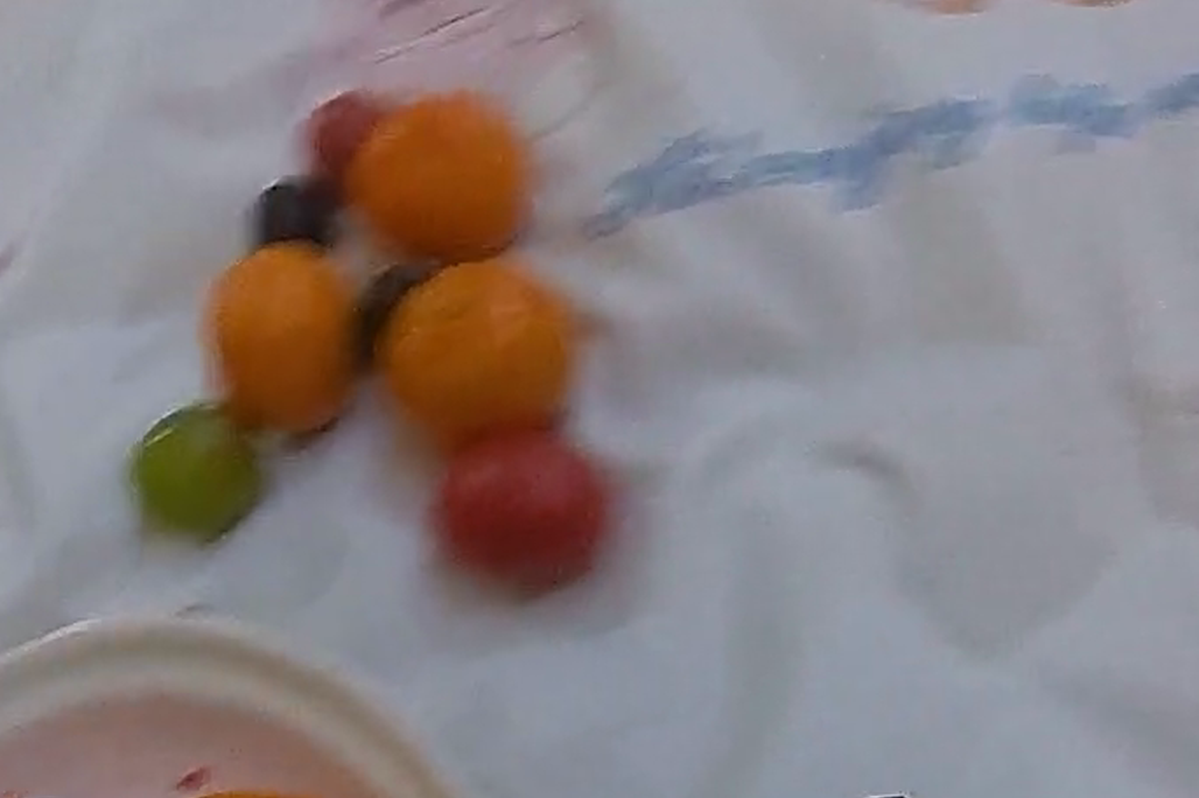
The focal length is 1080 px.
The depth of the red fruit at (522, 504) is 216 mm.
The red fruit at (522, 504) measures 36 mm across.
